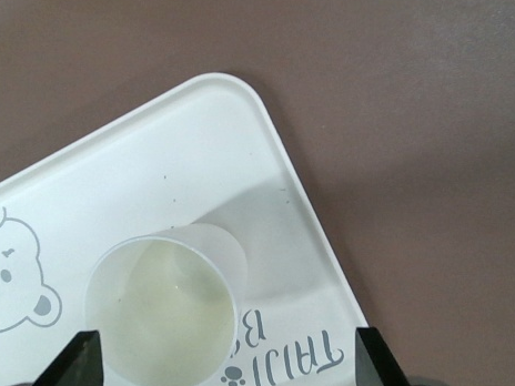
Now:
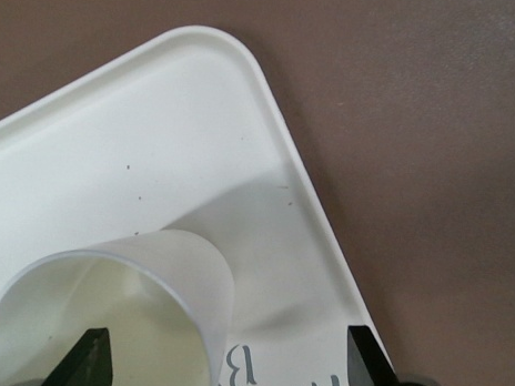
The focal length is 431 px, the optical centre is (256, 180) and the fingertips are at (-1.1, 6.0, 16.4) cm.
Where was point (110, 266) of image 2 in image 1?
[156, 252]
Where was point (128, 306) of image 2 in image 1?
[168, 282]
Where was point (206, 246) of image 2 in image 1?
[225, 235]
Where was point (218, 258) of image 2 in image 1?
[234, 244]
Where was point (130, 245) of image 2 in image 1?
[168, 236]
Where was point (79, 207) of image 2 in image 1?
[128, 208]
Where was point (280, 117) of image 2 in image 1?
[278, 138]
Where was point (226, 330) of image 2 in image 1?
[241, 299]
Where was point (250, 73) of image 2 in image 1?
[255, 106]
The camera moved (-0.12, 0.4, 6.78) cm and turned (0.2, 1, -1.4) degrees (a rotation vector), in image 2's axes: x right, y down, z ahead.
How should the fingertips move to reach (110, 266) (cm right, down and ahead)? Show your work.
Same point in image 1: (156, 252)
Lens distortion: small
Corrected for the turn = (156, 252) rotated by (-0.2, -1, 1.4) degrees = (146, 251)
Shift in x = 146 - 110 = 36 px
Pixels from centre = 146 - 256 = -110 px
Depth = (focal length * move right - pixels from centre * move ahead) / shift = (431 * (-0.12) - (-110) * 6.78) / 36 = (-51.72 - (-745.8)) / 36 = 694.08 / 36 = 19.3 cm
Right of the camera = (x - centre x) * depth / focal length = (110 - 256) * 19.3 / 431 = -6.5 cm
Down from the camera = (y - centre y) * depth / focal length = (266 - 180) * 19.3 / 431 = 3.9 cm
Offset = (right, down, depth) - fingertips = (-6.5, 3.9, 19.3) - (-1.1, 6.0, 16.4) = (-5.4, -2.1, 2.9) cm
Between the fingers? no
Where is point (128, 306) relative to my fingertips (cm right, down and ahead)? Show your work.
Same point in image 1: (168, 282)
Lens distortion: small
Corrected for the turn = (168, 282) rotated by (-0.2, -1, 1.4) degrees = (158, 282)
Shift in x = 158 - 128 = 30 px
Pixels from centre = 158 - 256 = -98 px
Depth = (focal length * move right - pixels from centre * move ahead) / shift = (431 * (-0.12) - (-98) * 6.78) / 30 = (-51.72 - (-664.44)) / 30 = 612.72 / 30 = 20.4 cm
Right of the camera = (x - centre x) * depth / focal length = (128 - 256) * 20.4 / 431 = -6.1 cm
Down from the camera = (y - centre y) * depth / focal length = (306 - 180) * 20.4 / 431 = 6.0 cm
Offset = (right, down, depth) - fingertips = (-6.1, 6.0, 20.4) - (-1.1, 6.0, 16.4) = (-5.0, 0.0, 4.0) cm
Between the fingers? no
